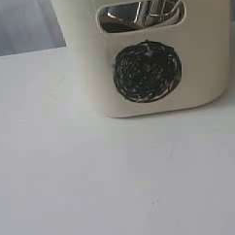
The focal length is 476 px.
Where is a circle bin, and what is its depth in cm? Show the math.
Location: (185, 37)
Edge pixels: (68, 48), (229, 48)
Size in pixels = 229 - 68 = 161 px
Real size ~ 15.7 cm
Distance from the camera = focal length * real size / size in pixels = 476 * 15.7 / 161 = 46.4 cm
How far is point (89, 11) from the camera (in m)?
0.417
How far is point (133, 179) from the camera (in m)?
0.420
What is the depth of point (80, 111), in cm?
54.3
